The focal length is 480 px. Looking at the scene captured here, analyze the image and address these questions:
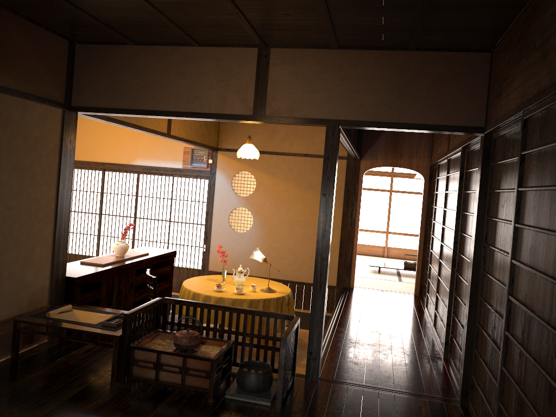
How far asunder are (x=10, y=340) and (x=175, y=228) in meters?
6.38

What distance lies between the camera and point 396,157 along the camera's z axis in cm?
742

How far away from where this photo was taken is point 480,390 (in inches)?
126

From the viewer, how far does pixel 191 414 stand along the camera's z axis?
308cm

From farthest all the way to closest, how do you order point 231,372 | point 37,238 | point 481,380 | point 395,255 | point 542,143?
point 395,255 → point 37,238 → point 231,372 → point 481,380 → point 542,143

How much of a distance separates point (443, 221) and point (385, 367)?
1.95m

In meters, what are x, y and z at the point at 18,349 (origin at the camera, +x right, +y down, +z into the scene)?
(-1.97, 1.17, 3.65)

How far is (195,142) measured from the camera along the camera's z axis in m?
7.06

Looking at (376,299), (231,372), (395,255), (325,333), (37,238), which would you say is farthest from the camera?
(395,255)

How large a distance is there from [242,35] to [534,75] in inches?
80.9

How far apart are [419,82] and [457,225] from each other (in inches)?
62.4

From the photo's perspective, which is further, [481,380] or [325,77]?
[325,77]

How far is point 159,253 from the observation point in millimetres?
6086

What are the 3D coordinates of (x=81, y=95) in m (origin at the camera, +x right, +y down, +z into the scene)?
(-1.71, -0.87, 4.20)

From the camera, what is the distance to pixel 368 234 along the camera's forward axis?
1568cm

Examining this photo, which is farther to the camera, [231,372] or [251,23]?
[231,372]

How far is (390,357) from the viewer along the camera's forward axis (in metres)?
4.47

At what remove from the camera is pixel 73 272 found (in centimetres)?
452

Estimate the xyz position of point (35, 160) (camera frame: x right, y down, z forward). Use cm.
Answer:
(-195, -27, 386)

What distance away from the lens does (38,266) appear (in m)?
4.00

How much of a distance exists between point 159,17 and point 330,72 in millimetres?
1327

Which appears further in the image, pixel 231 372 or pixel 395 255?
pixel 395 255

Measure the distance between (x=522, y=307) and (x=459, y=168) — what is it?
259cm
